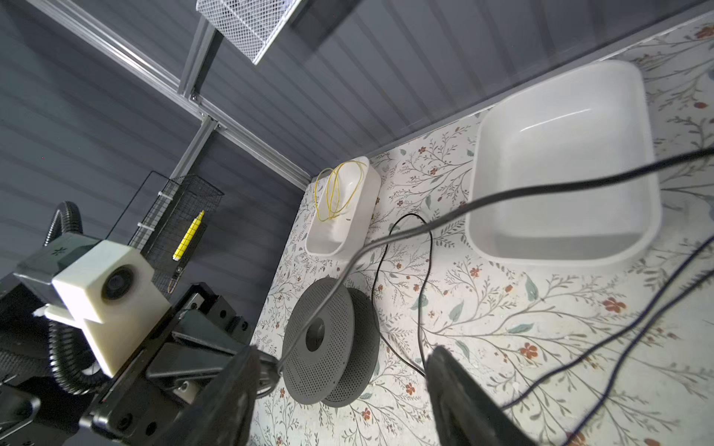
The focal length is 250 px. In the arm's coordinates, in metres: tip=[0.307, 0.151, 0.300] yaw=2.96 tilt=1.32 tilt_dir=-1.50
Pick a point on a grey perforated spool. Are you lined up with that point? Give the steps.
Grey perforated spool: pixel (353, 383)
Where the gripper would land if it went straight down: (546, 424)
Gap right in the picture ≈ -0.258 m
Gap up in the picture ≈ 0.071 m
Picture right, in the arm's axes = (cos(yaw), sin(yaw)) = (cos(2.96), sin(2.96)) = (-0.984, 0.181)
Picture up, in the arm's axes = (-sin(yaw), cos(yaw)) = (-0.181, -0.984)
Move = gap right × picture right + gap up × picture up = -0.258 × (-0.984, 0.181) + 0.071 × (-0.181, -0.984) = (0.241, -0.117) m
New position = tip + move = (0.307, 0.151) + (0.241, -0.117) = (0.548, 0.034) m
Length of the move = √(0.241² + (-0.117)²) = 0.268 m
Lined up (within 0.02 m)? 0.268 ≥ 0.02, so no
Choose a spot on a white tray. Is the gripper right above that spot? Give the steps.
White tray: pixel (569, 131)
Where the gripper would land if it went straight down: (546, 424)
Gap right in the picture ≈ 0.176 m
Gap up in the picture ≈ 0.288 m
Picture right, in the arm's axes = (cos(yaw), sin(yaw)) = (cos(2.96), sin(2.96)) = (-0.984, 0.181)
Picture up, in the arm's axes = (-sin(yaw), cos(yaw)) = (-0.181, -0.984)
Move = gap right × picture right + gap up × picture up = 0.176 × (-0.984, 0.181) + 0.288 × (-0.181, -0.984) = (-0.225, -0.252) m
New position = tip + move = (0.307, 0.151) + (-0.225, -0.252) = (0.082, -0.101) m
Length of the move = √((-0.225)² + (-0.252)²) = 0.338 m
Lined up (within 0.02 m)? 0.338 ≥ 0.02, so no
